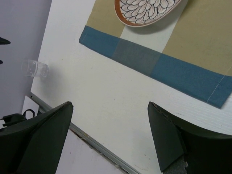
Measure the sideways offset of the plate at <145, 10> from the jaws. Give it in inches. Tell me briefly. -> Just about 3.0 in right.
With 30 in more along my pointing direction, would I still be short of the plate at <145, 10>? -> no
